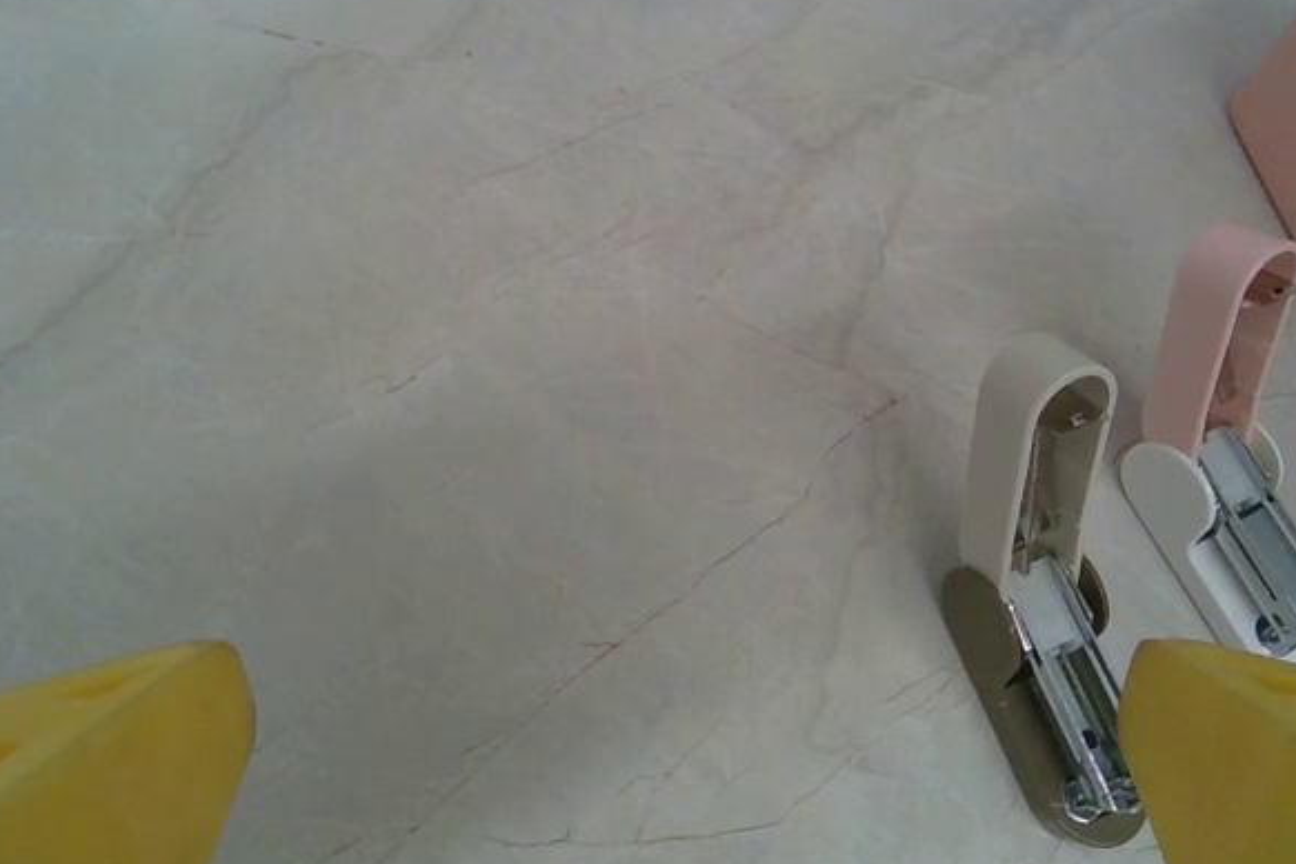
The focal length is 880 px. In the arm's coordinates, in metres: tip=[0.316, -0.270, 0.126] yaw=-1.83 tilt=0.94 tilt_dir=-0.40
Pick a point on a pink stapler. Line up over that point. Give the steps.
Pink stapler: pixel (1203, 478)
Spot straight below the gripper: (593, 748)
Offset right in the image ≈ 0.142 m
Offset up in the image ≈ 0.058 m
Image right, in the arm's axes = (cos(yaw), sin(yaw)) = (cos(-1.83), sin(-1.83)) = (-0.256, -0.967)
Image up, in the arm's axes = (-sin(yaw), cos(yaw)) = (0.967, -0.256)
Move = offset right · image right + offset up · image up = 0.142 · (-0.256, -0.967) + 0.058 · (0.967, -0.256) = (0.020, -0.152) m
Goal = tip + move = (0.316, -0.270) + (0.020, -0.152) = (0.336, -0.422) m
Distance to move = √(0.020² + (-0.152)²) = 0.153 m
Lined up before moving (within 0.02 m)? 0.153 ≥ 0.02, so no
